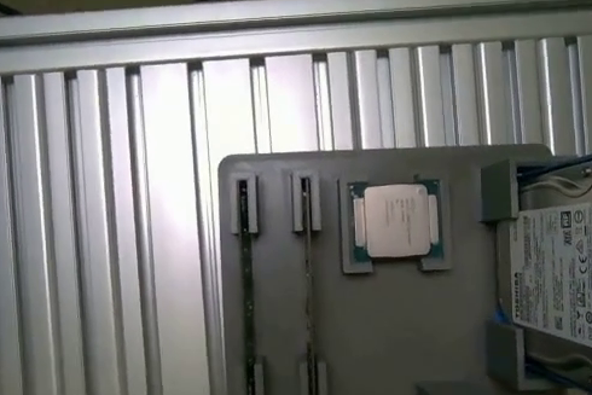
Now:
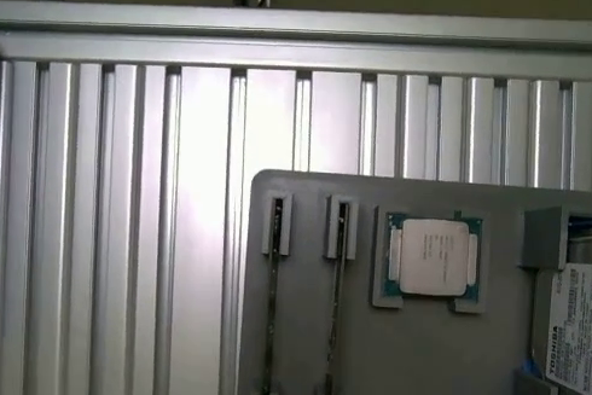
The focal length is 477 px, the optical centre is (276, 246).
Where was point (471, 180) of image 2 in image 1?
[427, 144]
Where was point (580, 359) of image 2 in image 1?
[538, 299]
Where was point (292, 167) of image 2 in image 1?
[256, 150]
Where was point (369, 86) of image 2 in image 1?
[321, 65]
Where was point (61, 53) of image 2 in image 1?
[23, 66]
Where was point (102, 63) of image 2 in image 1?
[63, 71]
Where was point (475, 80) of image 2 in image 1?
[421, 49]
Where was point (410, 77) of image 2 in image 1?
[358, 53]
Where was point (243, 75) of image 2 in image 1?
[200, 68]
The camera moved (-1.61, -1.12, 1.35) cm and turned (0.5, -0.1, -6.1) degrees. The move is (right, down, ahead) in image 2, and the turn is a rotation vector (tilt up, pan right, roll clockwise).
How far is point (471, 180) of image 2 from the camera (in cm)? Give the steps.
Match in image 1: (427, 144)
Lens distortion: small
Corrected for the turn = (427, 144) rotated by (-0.5, 0.1, 6.1) degrees = (437, 165)
Parallax in x = 437 - 471 = -34 px
Pixels from centre = 437 - 276 = 161 px
Depth = (focal length * move right - pixels from centre * move ahead) / parallax = (477 * (-1.61) - 161 * 1.35) / (-34) = (-767.97 - 217.35) / (-34) = -985.32 / (-34) = 29.0 cm
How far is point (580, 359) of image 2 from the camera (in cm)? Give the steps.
Match in image 1: (538, 299)
Lens distortion: small
Corrected for the turn = (538, 299) rotated by (-0.5, 0.1, 6.1) degrees = (532, 331)
Parallax in x = 532 - 580 = -48 px
Pixels from centre = 532 - 276 = 256 px
Depth = (focal length * move right - pixels from centre * move ahead) / parallax = (477 * (-1.61) - 256 * 1.35) / (-48) = (-767.97 - 345.6) / (-48) = -1113.57 / (-48) = 23.2 cm
